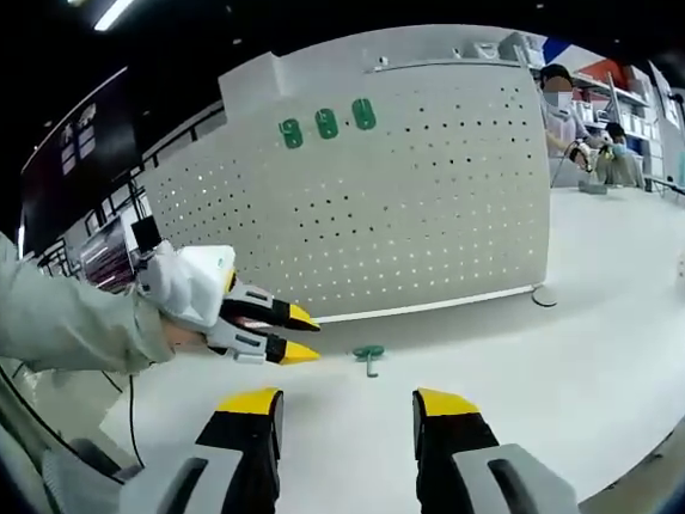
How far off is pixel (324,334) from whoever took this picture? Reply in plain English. About 409 mm.
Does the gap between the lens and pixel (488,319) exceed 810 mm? no
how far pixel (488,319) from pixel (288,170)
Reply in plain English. 372 mm or so.
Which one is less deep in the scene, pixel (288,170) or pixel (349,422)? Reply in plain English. Pixel (349,422), by the look of it.
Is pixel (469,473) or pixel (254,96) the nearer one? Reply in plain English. Pixel (469,473), by the look of it.
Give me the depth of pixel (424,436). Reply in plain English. Looks like 63 mm.
